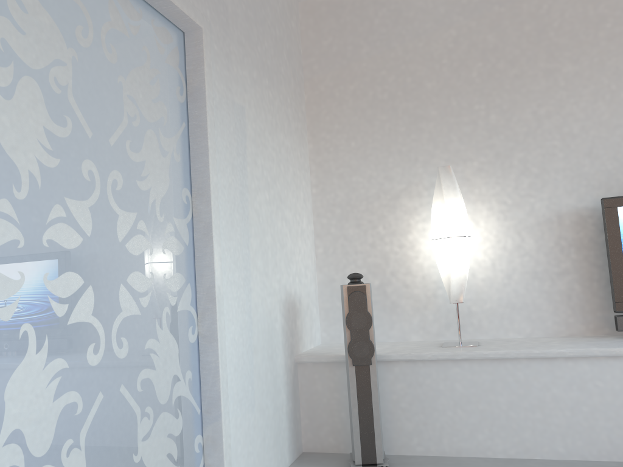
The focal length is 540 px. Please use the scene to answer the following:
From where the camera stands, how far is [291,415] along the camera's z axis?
352cm

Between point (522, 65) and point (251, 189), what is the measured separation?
7.48ft

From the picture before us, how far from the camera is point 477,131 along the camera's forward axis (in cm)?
405

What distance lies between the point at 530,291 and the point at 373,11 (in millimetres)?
2497

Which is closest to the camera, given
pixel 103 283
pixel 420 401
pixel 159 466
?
pixel 103 283

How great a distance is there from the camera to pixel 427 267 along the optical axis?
161 inches

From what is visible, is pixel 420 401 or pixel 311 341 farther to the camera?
pixel 311 341

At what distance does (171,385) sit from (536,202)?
112 inches

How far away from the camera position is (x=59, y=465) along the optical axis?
174cm

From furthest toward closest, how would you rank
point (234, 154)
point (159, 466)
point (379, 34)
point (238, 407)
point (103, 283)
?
point (379, 34)
point (234, 154)
point (238, 407)
point (159, 466)
point (103, 283)

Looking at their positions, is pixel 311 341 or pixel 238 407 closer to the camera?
pixel 238 407

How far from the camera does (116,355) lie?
206 cm

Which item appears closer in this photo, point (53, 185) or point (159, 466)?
point (53, 185)

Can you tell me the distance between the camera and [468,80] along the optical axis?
409 cm

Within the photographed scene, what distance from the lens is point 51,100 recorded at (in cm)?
185

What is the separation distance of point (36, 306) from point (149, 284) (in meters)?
0.62

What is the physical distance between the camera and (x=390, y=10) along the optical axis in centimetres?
431

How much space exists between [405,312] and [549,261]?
109cm

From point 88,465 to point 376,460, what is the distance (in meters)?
1.85

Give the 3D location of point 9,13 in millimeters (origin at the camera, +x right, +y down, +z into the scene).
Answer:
(-959, -700, 1713)

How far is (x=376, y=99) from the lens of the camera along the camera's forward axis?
4296 millimetres

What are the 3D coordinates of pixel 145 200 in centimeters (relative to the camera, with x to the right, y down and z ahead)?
(-72, -14, 233)

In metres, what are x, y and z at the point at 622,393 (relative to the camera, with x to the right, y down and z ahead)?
(1.80, 0.93, 3.12)
